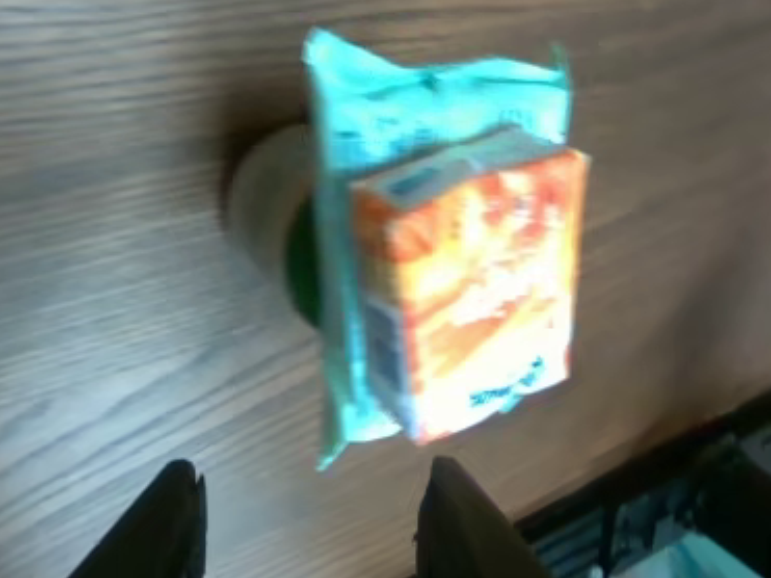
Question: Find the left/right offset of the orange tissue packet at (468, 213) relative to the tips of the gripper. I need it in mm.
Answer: Right by 39 mm

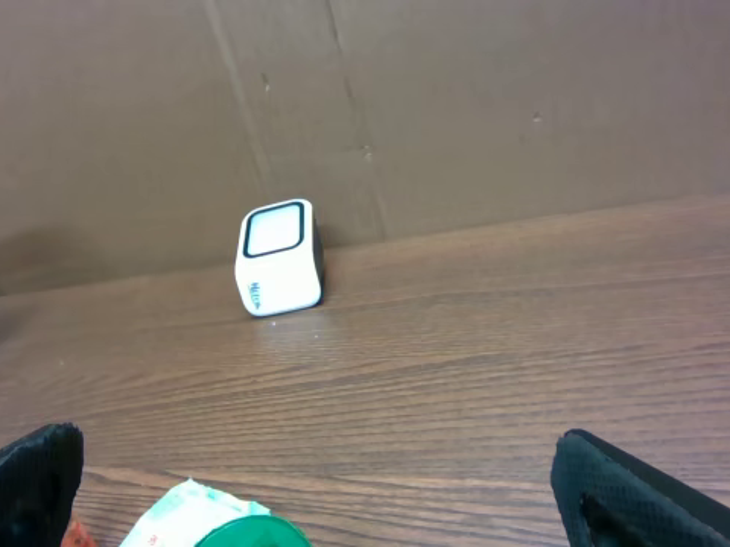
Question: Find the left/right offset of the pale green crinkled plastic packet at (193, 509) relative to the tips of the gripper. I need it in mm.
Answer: Left by 75 mm

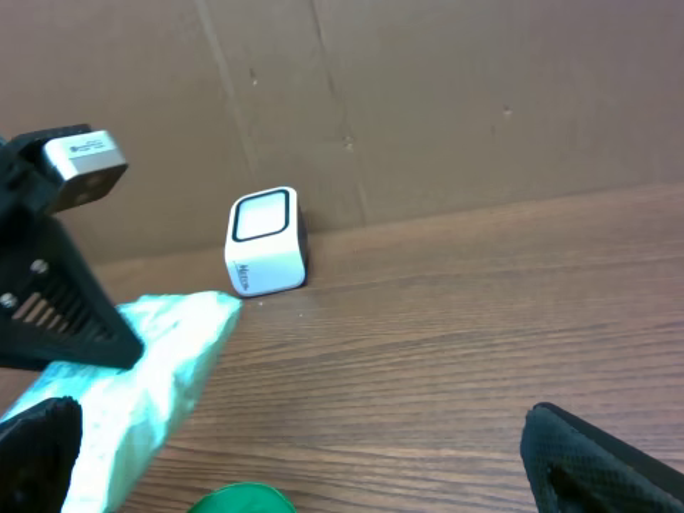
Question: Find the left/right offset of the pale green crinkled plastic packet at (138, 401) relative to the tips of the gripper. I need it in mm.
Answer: Left by 70 mm

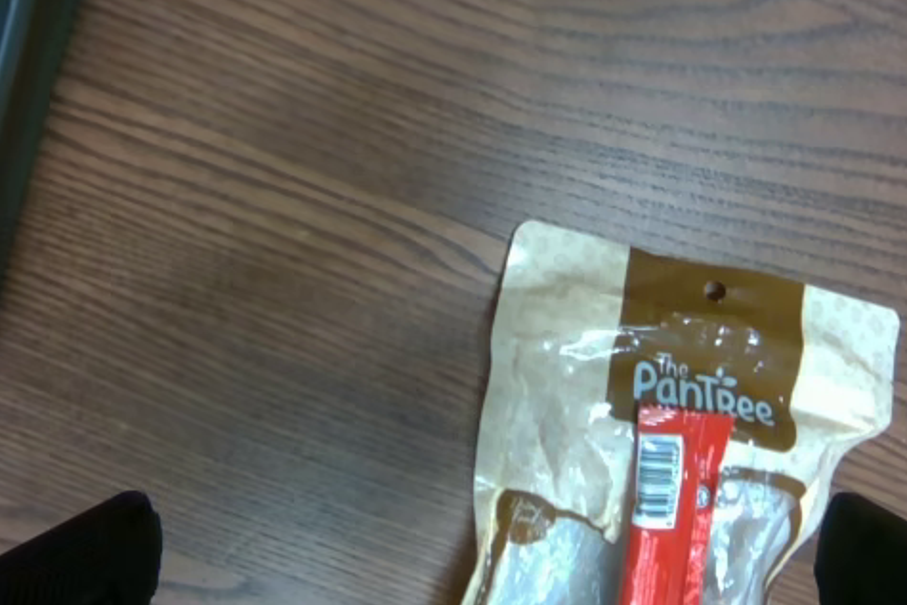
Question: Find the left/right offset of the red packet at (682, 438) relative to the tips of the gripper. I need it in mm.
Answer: Right by 71 mm

